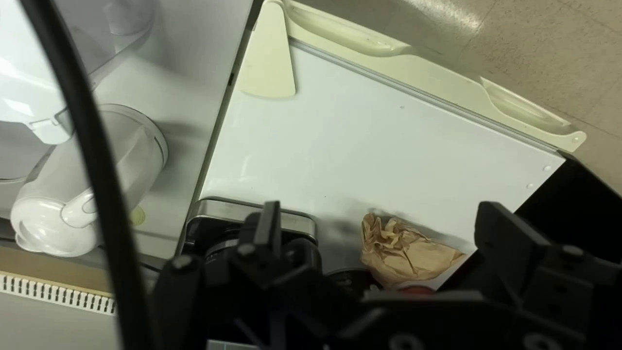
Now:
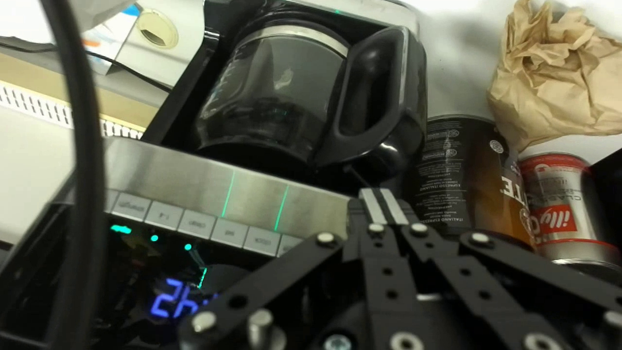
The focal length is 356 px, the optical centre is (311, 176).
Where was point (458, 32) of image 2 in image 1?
[339, 226]
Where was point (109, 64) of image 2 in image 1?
hidden
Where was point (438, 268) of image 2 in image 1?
on the gripper
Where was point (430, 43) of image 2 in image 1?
[324, 232]
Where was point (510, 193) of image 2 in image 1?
hidden
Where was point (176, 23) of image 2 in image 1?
[141, 209]
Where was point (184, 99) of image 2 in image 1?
hidden
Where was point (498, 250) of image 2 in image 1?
on the gripper
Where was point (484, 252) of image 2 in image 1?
on the gripper
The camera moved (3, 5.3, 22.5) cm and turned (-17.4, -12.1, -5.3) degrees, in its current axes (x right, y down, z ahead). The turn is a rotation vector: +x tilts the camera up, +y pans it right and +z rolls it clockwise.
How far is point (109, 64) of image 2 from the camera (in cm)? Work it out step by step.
In image 1: hidden, so can't triangulate
Estimated depth ≈ 67.7 cm
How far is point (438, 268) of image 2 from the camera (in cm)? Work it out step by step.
In image 1: it moves with the camera, so can't triangulate
Estimated depth ≈ 10.0 cm
